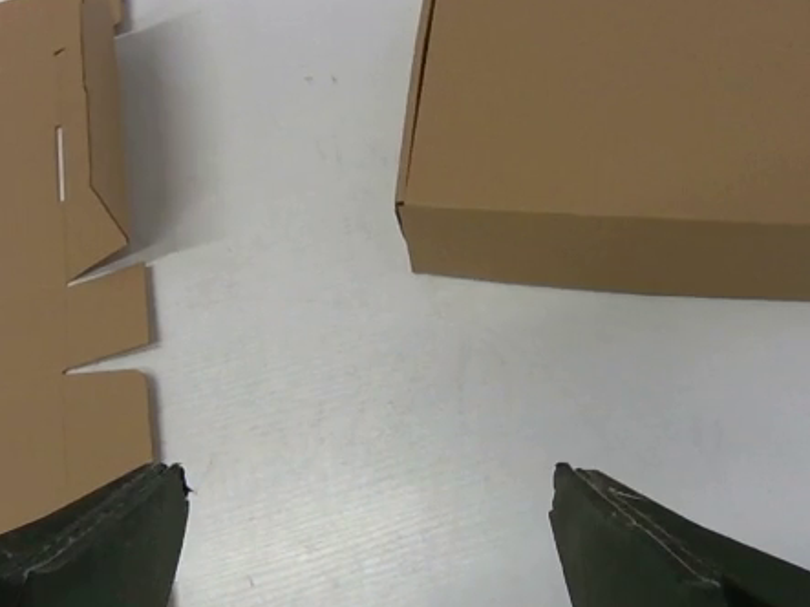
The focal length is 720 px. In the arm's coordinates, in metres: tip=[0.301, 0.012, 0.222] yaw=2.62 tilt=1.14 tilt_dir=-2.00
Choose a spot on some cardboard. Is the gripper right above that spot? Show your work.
Cardboard: at (679, 106)
Where the gripper would land: (448, 502)
Offset right in the picture: about 0.118 m
Offset up in the picture: about 0.175 m
Picture right, in the arm's axes = (cos(yaw), sin(yaw)) = (cos(2.62), sin(2.62)) = (-0.867, 0.498)
Picture up, in the arm's axes = (-sin(yaw), cos(yaw)) = (-0.498, -0.867)
Move = offset right * picture right + offset up * picture up = 0.118 * (-0.867, 0.498) + 0.175 * (-0.498, -0.867) = (-0.189, -0.093) m
Goal = tip + move = (0.301, 0.012) + (-0.189, -0.093) = (0.112, -0.081) m
Length of the move = sqrt((-0.189)^2 + (-0.093)^2) = 0.211 m
Lined up (within 0.02 m)? 0.211 >= 0.02, so no
